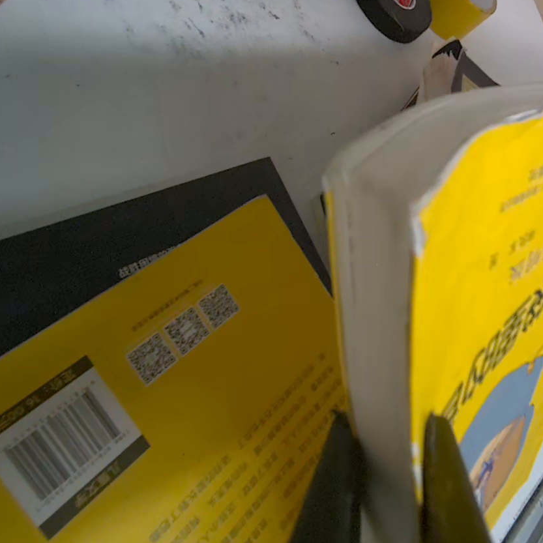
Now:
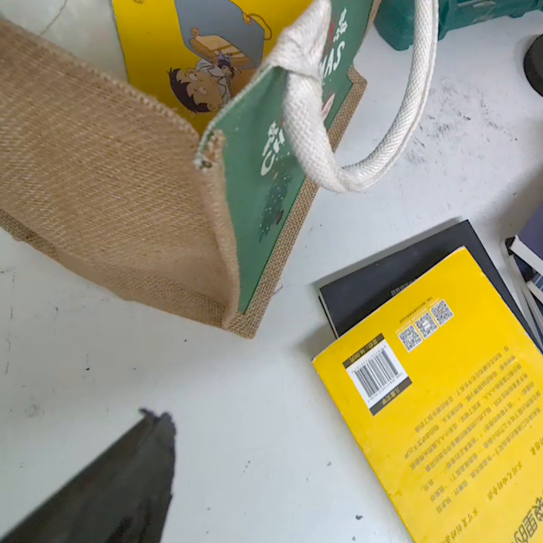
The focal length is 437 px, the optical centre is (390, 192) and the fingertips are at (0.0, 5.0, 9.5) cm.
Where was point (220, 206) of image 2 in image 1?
out of view
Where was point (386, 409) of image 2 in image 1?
[83, 515]
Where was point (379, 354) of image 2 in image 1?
[77, 400]
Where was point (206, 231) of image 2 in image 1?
out of view
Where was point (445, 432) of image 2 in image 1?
[211, 525]
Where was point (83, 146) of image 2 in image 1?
out of view
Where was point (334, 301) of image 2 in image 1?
out of view
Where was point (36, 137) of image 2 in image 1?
out of view
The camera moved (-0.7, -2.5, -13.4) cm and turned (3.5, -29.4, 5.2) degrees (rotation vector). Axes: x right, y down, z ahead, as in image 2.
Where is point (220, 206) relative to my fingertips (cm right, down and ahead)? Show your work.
In image 1: out of view, so can't triangulate
Depth ≈ 15.6 cm
Right of the camera = (x - centre x) * depth / focal length = (220 - 390) * 15.6 / 437 = -6.1 cm
Down from the camera = (y - centre y) * depth / focal length = (206 - 192) * 15.6 / 437 = 0.5 cm
From the fingertips = (right, down, depth) - fingertips = (-6.1, 0.5, 15.6) - (0.0, 5.0, 9.5) = (-6.1, -4.5, 6.1) cm
Between the fingers? no
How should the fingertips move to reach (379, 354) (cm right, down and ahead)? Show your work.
In image 1: (77, 400)
Lens distortion: small, but non-square pixels can throw off triangulation
Depth ≈ 31.1 cm
Right of the camera ≈ -0.8 cm
Down from the camera ≈ 10.8 cm
From the fingertips = (right, down, depth) - fingertips = (-0.8, 10.8, 31.1) - (0.0, 5.0, 9.5) = (-0.8, 5.8, 21.6) cm
Between the fingers? no
